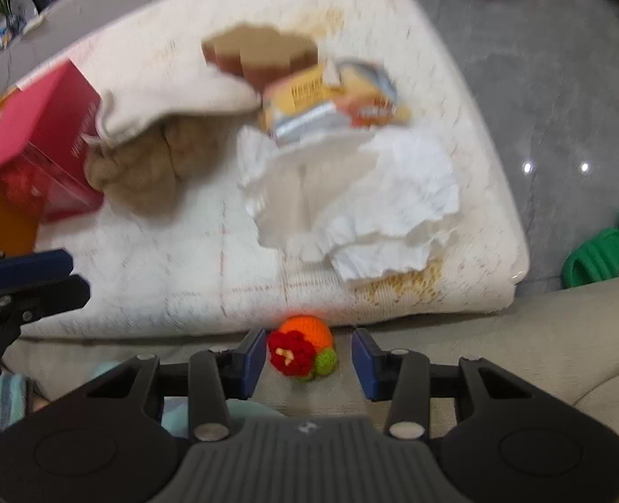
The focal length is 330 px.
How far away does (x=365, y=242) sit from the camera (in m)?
0.206

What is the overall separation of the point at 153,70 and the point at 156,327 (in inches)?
12.65

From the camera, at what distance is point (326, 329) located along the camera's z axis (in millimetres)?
230

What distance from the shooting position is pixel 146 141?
0.240 meters

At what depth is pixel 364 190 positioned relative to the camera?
0.212 m

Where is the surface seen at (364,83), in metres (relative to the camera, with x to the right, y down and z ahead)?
(0.040, -0.123, 0.221)

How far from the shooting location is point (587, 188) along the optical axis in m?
0.611

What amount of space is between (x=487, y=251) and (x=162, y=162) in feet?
0.834

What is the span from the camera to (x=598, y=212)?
58.6cm

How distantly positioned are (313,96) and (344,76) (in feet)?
0.094

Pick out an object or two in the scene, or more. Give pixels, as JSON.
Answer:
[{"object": "beige cushion", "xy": [538, 335]}]

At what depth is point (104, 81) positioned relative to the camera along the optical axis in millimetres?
373

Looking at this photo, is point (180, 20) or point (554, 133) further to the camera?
point (554, 133)

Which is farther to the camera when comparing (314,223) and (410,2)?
(410,2)

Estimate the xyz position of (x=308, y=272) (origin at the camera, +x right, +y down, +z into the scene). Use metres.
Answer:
(-0.001, 0.014, 0.230)

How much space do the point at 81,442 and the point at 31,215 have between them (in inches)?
14.32

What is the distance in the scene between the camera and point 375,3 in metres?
0.329

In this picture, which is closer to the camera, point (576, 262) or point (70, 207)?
point (70, 207)
